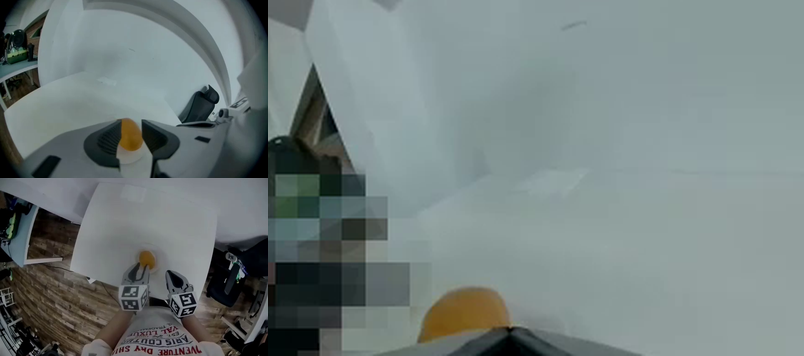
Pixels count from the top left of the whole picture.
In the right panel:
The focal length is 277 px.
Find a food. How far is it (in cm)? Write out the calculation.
Pixel: (463, 309)
Endpoints: (422, 319), (505, 304)
Apparent size = √((505 - 422)² + (319 - 304)²) = 84 px
Actual size ≈ 6.6 cm
Depth = focal length × actual size / apparent size = 277 × 6.6 / 84 = 21.8 cm
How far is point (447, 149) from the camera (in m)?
0.874
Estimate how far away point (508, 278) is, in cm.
33.0
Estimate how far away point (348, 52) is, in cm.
68.3
